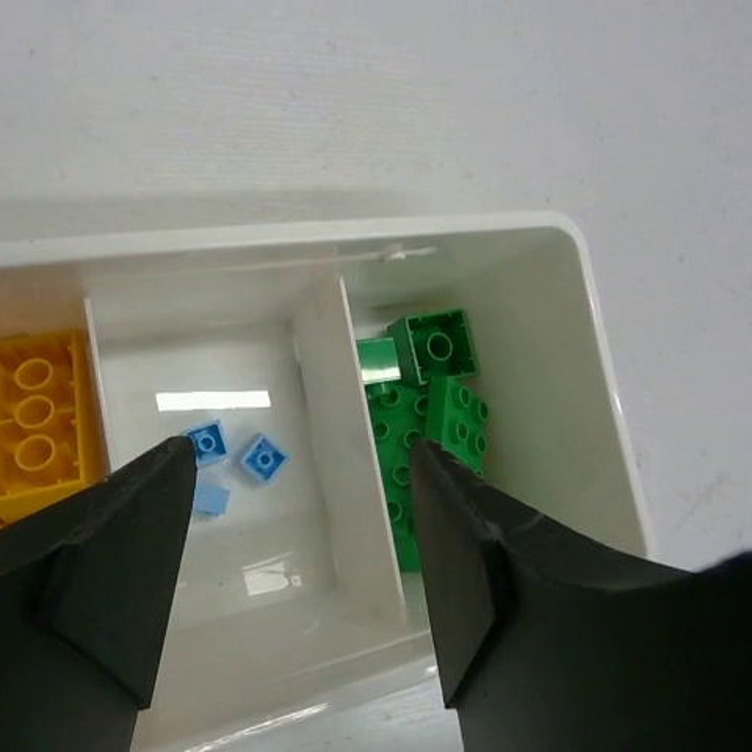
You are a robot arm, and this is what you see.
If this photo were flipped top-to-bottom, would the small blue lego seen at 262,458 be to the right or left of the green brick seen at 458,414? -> left
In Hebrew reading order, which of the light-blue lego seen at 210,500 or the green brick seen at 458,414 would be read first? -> the green brick
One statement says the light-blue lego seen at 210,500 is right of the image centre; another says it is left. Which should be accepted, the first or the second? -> the second
